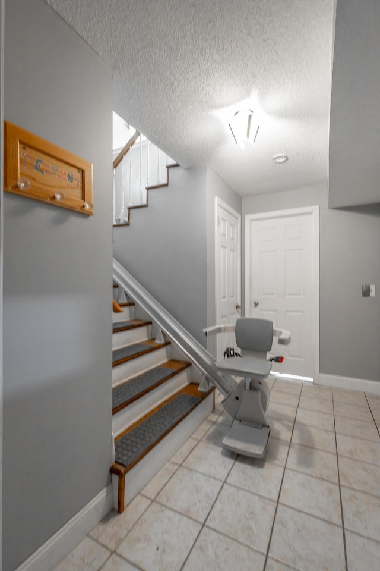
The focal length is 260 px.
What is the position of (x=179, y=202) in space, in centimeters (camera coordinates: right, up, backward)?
(-12, 91, -289)

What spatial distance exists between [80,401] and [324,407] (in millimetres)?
2475

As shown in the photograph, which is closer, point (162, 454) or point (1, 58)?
point (1, 58)

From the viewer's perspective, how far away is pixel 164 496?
156 centimetres

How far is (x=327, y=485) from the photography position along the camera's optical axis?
1.65m

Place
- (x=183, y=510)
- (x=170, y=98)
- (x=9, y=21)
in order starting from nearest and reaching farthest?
(x=9, y=21) < (x=183, y=510) < (x=170, y=98)

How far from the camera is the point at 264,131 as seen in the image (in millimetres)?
2154

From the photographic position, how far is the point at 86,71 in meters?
1.36

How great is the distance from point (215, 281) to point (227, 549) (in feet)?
6.99

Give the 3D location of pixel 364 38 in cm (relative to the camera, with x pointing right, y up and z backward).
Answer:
(67, 95, -101)

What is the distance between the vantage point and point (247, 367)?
6.48ft

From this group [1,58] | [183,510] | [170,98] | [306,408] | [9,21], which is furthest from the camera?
[306,408]

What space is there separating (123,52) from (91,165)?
2.17ft

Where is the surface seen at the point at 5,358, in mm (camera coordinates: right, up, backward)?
(-707, -281, -1004)

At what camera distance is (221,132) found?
215 centimetres

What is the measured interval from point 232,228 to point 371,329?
207cm

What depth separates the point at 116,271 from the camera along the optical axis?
121 inches

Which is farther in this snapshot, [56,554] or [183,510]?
[183,510]

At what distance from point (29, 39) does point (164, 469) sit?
2428 mm

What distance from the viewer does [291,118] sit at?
1.99 m

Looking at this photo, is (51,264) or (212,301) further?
(212,301)

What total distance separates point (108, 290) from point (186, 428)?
135 cm

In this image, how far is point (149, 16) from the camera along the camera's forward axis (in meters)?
1.24
